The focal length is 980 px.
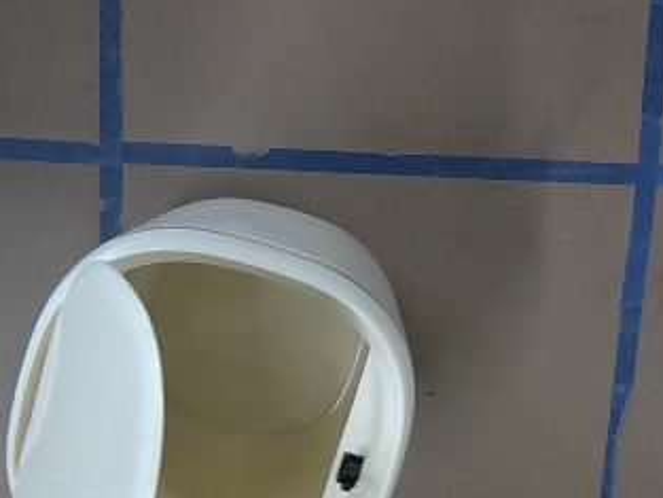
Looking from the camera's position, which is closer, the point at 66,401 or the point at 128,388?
the point at 128,388

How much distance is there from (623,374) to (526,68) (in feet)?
0.496

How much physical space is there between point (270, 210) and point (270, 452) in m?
0.120

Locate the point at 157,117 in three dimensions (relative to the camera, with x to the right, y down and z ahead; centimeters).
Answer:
(-7.6, -5.8, 44.3)

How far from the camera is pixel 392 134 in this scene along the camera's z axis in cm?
43.9

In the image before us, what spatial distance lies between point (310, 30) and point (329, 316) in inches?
5.05

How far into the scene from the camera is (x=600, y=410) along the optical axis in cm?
45.9

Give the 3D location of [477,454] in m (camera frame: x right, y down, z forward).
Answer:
(0.070, 0.099, 0.467)

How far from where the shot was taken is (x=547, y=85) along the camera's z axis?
0.431 m

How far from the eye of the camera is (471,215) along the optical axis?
44.4cm

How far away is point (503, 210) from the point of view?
0.443m

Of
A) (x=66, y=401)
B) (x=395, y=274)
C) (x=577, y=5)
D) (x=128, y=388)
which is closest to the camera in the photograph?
(x=128, y=388)

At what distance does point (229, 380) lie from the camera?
0.461 meters

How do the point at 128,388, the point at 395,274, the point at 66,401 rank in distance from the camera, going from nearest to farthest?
the point at 128,388, the point at 66,401, the point at 395,274

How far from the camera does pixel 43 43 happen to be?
439 millimetres

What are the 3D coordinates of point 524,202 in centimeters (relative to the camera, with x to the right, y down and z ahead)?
(8.8, -2.1, 44.2)

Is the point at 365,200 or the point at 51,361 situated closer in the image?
the point at 51,361

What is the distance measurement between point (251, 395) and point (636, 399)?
0.183 meters

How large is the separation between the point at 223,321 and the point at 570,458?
0.586ft

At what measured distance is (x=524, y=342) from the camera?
0.454 m

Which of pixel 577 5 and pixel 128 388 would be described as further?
pixel 577 5

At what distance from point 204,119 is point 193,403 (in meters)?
0.132

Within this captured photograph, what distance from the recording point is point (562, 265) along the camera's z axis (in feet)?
1.465
